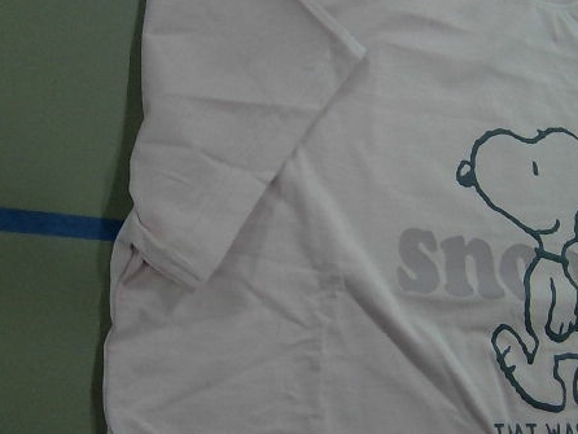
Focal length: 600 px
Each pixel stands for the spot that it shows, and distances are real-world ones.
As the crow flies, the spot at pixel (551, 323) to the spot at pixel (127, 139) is 26 cm.
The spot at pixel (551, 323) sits 36 cm from the camera.
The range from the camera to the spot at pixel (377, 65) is 35 cm.
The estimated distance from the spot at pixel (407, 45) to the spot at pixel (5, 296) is 26 cm.
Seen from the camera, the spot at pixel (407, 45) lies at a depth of 36 cm.
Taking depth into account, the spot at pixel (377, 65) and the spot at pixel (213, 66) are 10 cm apart.
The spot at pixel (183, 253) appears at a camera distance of 27 cm.
